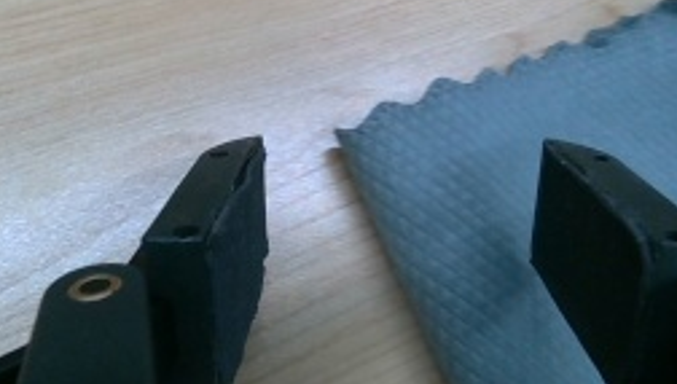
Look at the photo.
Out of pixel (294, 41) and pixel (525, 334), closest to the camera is pixel (525, 334).
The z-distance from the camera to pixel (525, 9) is 15.1 cm.
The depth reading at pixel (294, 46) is 13.4 cm.
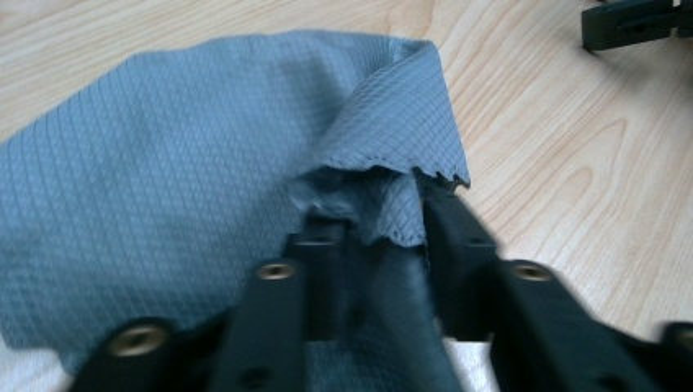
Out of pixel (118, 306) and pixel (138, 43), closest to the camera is pixel (118, 306).
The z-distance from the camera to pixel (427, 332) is 8.1 cm.
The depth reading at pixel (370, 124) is 9.5 cm.
